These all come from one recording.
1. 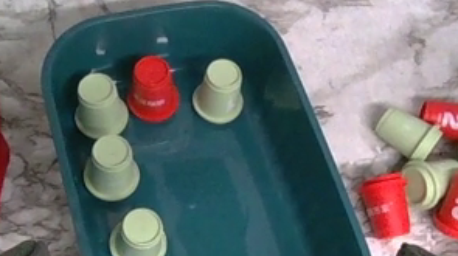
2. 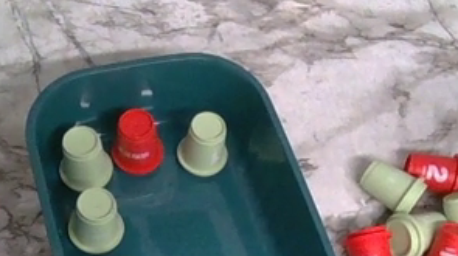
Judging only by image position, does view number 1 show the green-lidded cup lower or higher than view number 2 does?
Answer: higher
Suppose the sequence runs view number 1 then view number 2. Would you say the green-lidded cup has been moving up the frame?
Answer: no
